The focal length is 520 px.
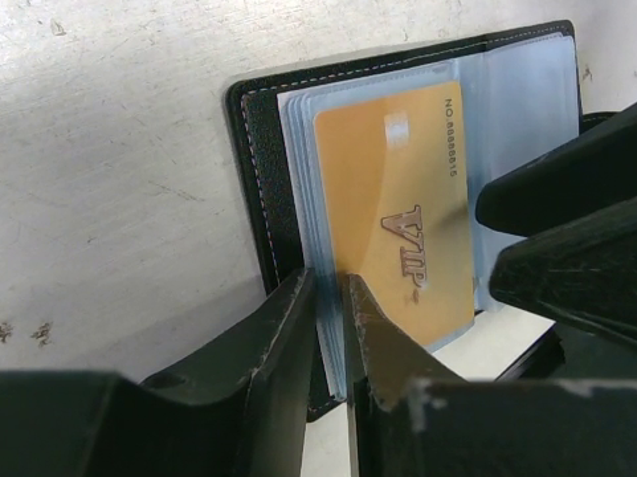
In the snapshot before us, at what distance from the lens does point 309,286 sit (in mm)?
137

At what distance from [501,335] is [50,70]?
190mm

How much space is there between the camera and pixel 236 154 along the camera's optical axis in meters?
0.137

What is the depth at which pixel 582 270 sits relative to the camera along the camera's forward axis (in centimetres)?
12.1

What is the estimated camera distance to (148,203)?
0.127 m

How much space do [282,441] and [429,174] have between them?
9.7 centimetres

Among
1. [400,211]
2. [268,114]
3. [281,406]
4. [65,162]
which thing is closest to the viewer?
[281,406]

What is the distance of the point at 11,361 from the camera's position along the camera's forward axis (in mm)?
116

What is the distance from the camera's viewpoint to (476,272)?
7.20 inches

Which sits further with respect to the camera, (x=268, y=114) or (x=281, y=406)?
(x=268, y=114)

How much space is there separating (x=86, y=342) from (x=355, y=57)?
106mm

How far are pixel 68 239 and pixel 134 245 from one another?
0.048ft

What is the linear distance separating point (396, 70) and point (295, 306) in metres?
0.082

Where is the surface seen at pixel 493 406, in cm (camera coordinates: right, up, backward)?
(1.1, -1.1, -3.3)

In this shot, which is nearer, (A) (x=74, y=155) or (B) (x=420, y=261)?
(A) (x=74, y=155)

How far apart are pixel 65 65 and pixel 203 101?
0.102 ft

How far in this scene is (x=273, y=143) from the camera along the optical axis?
13.8 cm

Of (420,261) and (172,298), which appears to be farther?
(420,261)

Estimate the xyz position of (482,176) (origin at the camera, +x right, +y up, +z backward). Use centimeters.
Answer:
(5.8, 2.2, -18.0)

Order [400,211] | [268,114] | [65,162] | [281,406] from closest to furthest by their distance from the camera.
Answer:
[281,406] < [65,162] < [268,114] < [400,211]

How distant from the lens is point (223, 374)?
78mm

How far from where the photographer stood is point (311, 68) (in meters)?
0.144

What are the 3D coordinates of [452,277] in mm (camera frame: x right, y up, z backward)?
(46, -13, -176)
